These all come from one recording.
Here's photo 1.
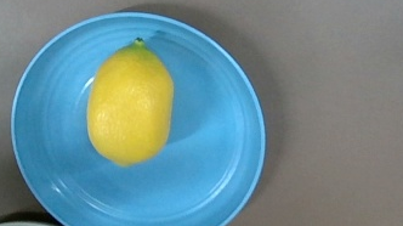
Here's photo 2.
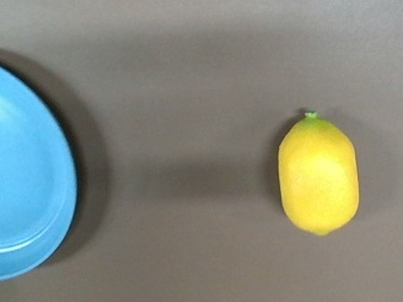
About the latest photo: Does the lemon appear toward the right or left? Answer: Right.
